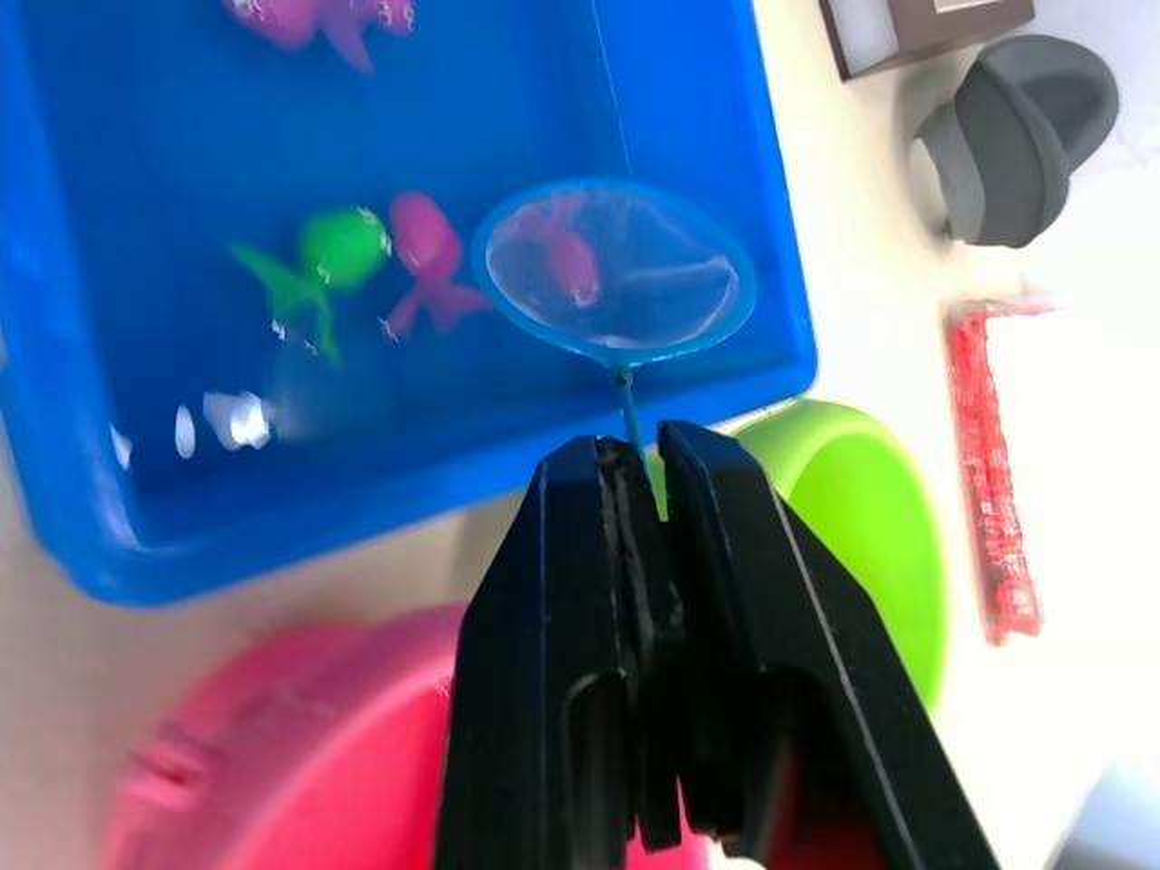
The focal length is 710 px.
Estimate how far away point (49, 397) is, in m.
0.102
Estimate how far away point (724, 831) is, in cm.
6.2
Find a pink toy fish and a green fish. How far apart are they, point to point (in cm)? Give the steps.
Pink toy fish: at (428, 245), depth ≈ 19.8 cm
Green fish: at (345, 245), depth ≈ 17.9 cm
Gap in the image plane ≈ 1.8 cm
Depth gap = 19.8 − 17.9 = 1.9 cm
Distance = √(gap in the image plane² + depth gap²) = √(1.8² + 1.9²) = 2.6 cm
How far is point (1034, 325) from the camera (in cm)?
50.3
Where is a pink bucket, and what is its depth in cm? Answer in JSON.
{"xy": [299, 760], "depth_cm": 11.0}
